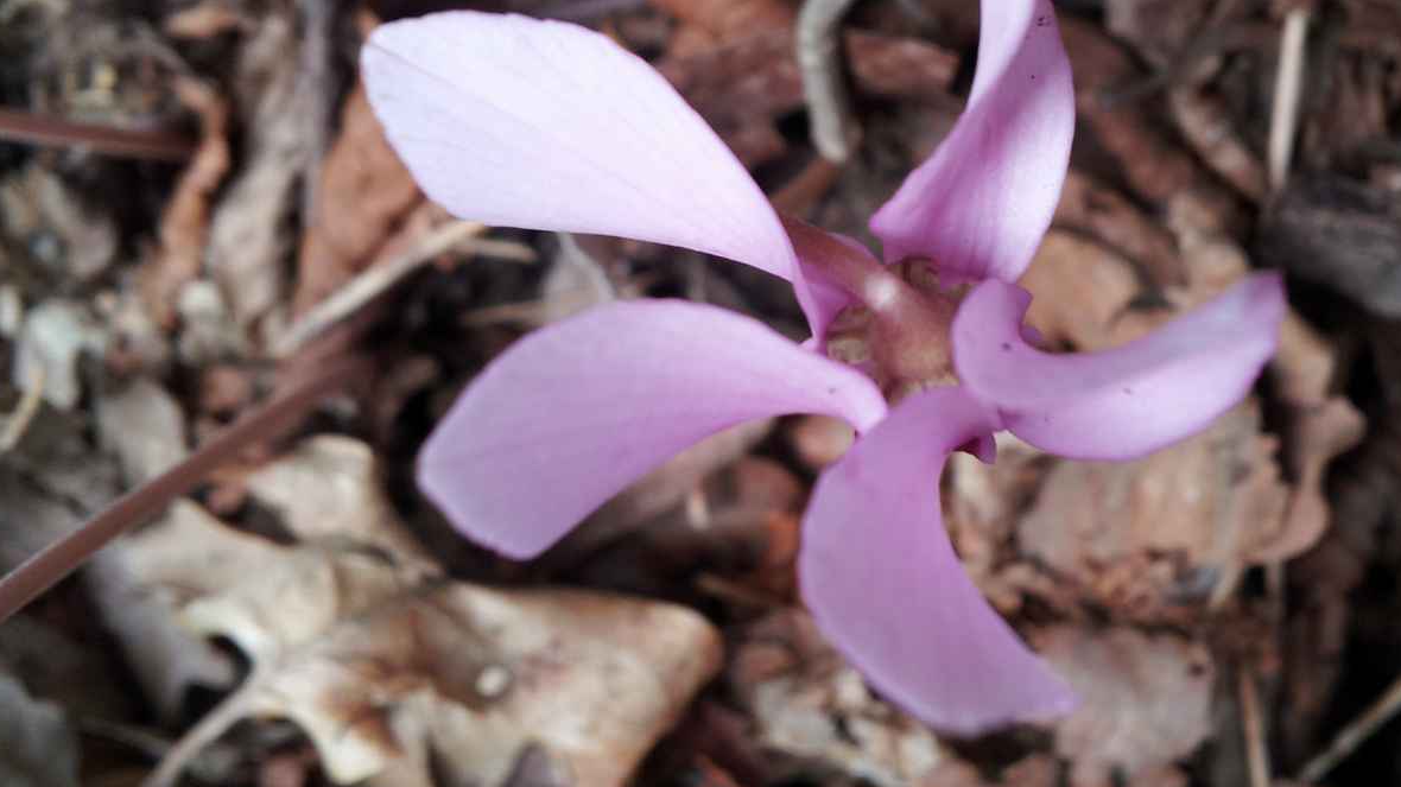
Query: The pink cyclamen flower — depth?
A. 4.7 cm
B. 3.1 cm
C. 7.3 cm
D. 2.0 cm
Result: C
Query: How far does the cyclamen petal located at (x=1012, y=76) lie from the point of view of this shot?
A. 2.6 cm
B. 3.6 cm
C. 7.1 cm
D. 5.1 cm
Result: C
